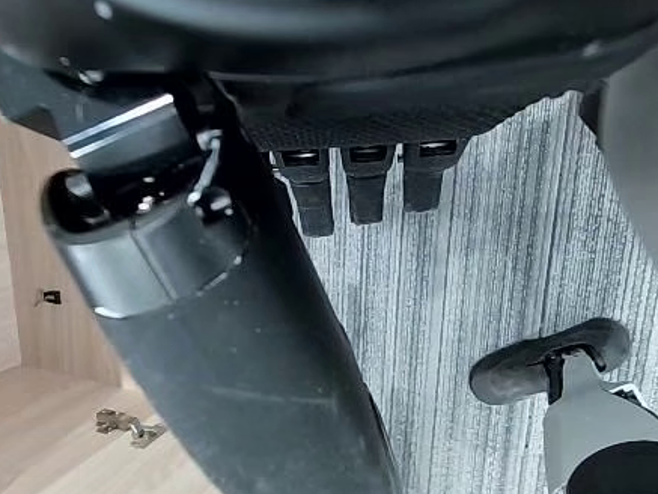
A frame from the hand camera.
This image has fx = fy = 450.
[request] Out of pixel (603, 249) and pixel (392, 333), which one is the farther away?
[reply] Pixel (392, 333) is the more distant one.
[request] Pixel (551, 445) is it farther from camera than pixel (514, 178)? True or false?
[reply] False
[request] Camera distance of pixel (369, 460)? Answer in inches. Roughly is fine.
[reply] Somewhere near 3 inches.
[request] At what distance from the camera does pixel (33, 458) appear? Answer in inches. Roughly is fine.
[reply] The depth is 17 inches.
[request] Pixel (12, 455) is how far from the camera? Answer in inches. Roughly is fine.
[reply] It's roughly 16 inches from the lens.
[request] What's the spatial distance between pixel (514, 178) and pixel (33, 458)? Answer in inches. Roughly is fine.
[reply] roughly 24 inches
